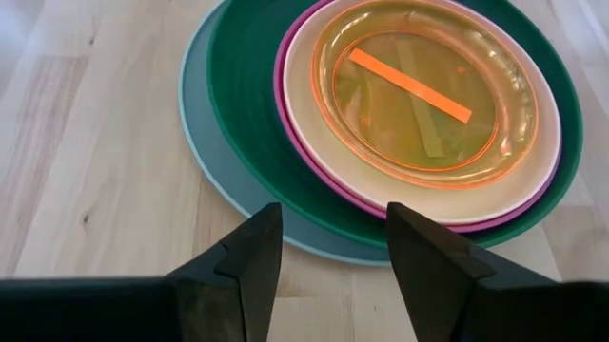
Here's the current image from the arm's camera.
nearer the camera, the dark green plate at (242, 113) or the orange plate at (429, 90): the dark green plate
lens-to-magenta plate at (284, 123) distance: 17.9 cm
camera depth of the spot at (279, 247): 9.5 cm
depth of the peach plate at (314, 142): 17.8 cm
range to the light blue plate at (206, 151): 19.1 cm
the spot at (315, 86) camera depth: 19.8 cm
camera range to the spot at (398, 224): 9.3 cm
